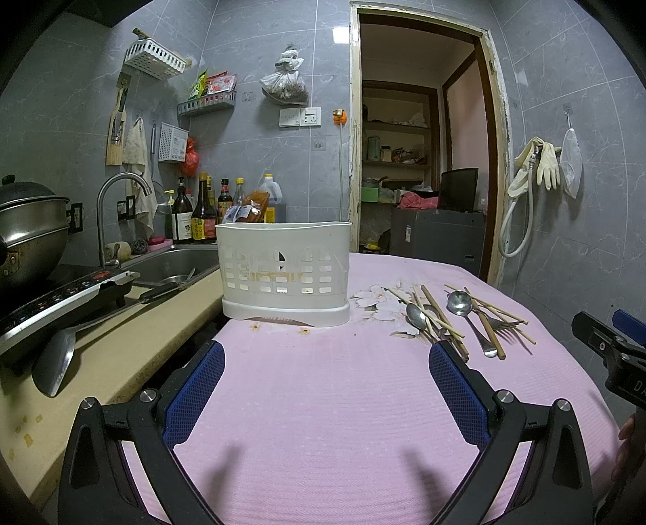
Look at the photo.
measured distance the surface at (x=392, y=374) to the surface at (x=216, y=428):
165 mm
the surface at (x=435, y=136) range from camera:
1875 mm
distant one of the surface at (x=392, y=374), the surface at (x=345, y=128):
The surface at (x=345, y=128)
the surface at (x=418, y=421) to the surface at (x=443, y=382) depth separation:
70 mm
deeper of the surface at (x=359, y=402) and the surface at (x=216, y=428):
The surface at (x=359, y=402)
real distance the surface at (x=359, y=402) to the surface at (x=345, y=128):
981 mm
